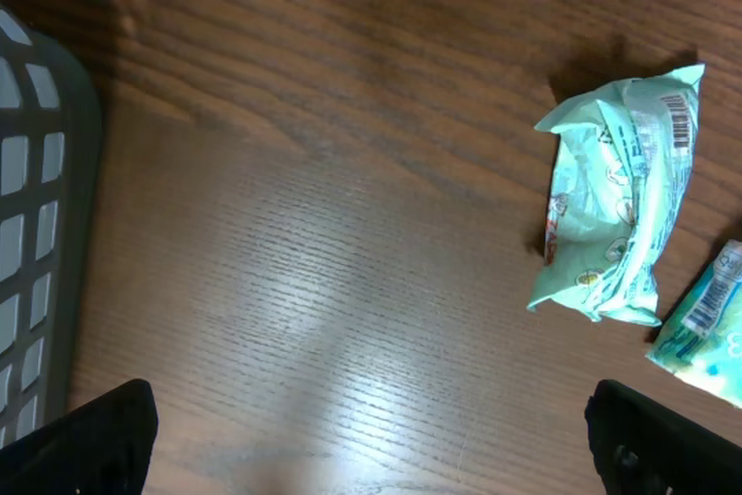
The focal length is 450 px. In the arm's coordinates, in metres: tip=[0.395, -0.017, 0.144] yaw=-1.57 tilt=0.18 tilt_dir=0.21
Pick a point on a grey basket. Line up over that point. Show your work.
Grey basket: pixel (13, 110)
Going straight down, the gripper lands at: (378, 233)
Gap right in the image ≈ -0.131 m
Gap up in the image ≈ 0.062 m
Image right, in the arm's axes = (cos(yaw), sin(yaw)) = (cos(-1.57), sin(-1.57)) = (0.001, -1.000)
Image up, in the arm's axes = (-sin(yaw), cos(yaw)) = (1.000, 0.001)
Move = gap right × image right + gap up × image up = -0.131 × (0.001, -1.000) + 0.062 × (1.000, 0.001) = (0.062, 0.131) m
Target = tip + move = (0.395, -0.017) + (0.062, 0.131) = (0.457, 0.114) m
Length of the move = √(0.062² + 0.131²) = 0.145 m
Already lined up (within 0.02 m)? 0.145 ≥ 0.02, so no
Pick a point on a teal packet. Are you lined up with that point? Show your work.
Teal packet: pixel (627, 125)
Going straight down, the gripper lands at: (378, 233)
Gap right in the image ≈ 0.103 m
Gap up in the image ≈ 0.059 m
Image right, in the arm's axes = (cos(yaw), sin(yaw)) = (cos(-1.57), sin(-1.57)) = (0.001, -1.000)
Image up, in the arm's axes = (-sin(yaw), cos(yaw)) = (1.000, 0.001)
Move = gap right × image right + gap up × image up = 0.103 × (0.001, -1.000) + 0.059 × (1.000, 0.001) = (0.059, -0.103) m
Target = tip + move = (0.395, -0.017) + (0.059, -0.103) = (0.454, -0.120) m
Length of the move = √(0.059² + (-0.103)²) = 0.119 m
Lined up (within 0.02 m)? 0.119 ≥ 0.02, so no
